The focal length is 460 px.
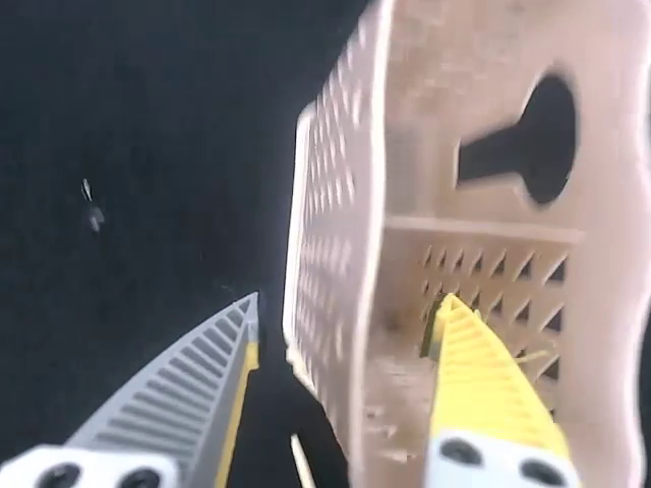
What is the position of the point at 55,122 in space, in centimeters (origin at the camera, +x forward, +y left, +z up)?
(23.3, 13.6, 6.2)

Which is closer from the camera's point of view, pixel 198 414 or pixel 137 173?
pixel 198 414

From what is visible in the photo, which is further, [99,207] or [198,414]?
[99,207]

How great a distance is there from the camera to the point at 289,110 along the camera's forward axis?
254 mm

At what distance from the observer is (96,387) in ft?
0.79

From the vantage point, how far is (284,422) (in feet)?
0.86

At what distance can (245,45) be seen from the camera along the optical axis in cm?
24.9

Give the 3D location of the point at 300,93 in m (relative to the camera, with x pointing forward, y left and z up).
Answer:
(0.255, 0.013, 0.084)

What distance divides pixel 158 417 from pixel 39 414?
0.20 meters

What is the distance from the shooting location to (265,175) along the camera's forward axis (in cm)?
25.3

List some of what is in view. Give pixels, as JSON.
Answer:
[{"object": "basket", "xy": [477, 102]}]

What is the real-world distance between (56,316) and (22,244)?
0.131ft

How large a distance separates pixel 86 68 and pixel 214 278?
0.409 feet

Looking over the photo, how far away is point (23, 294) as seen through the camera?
233mm

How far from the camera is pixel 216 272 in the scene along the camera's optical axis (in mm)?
250

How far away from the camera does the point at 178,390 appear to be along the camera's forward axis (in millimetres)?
90

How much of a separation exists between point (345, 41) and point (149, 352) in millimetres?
202
